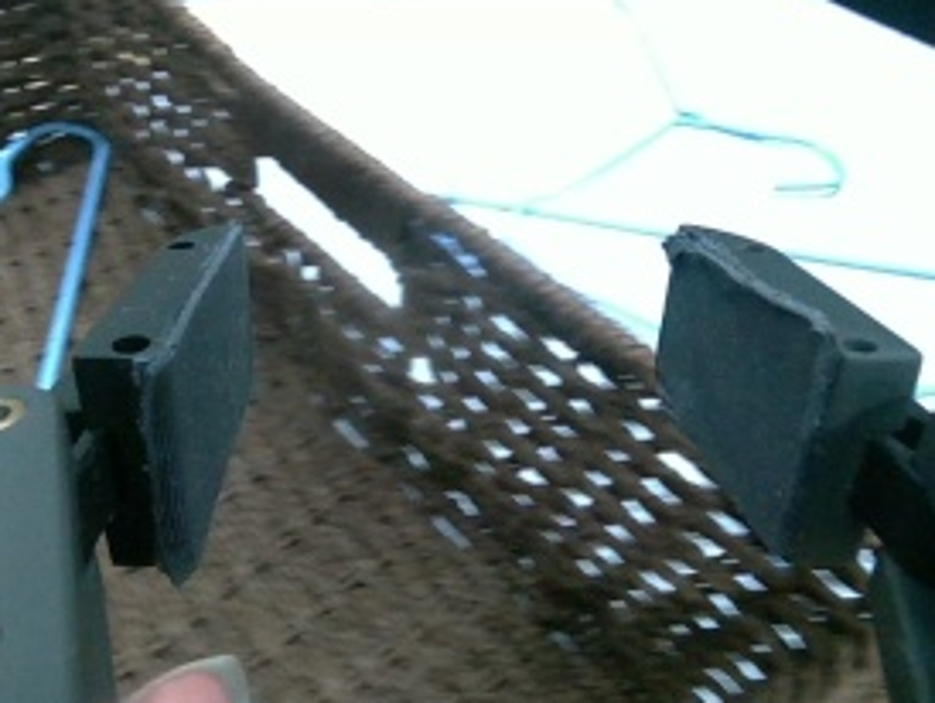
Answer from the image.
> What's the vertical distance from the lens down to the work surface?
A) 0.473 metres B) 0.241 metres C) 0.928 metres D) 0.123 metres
B
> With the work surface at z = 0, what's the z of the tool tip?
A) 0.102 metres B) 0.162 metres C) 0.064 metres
B
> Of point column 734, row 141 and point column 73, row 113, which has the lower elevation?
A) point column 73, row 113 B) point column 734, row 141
B
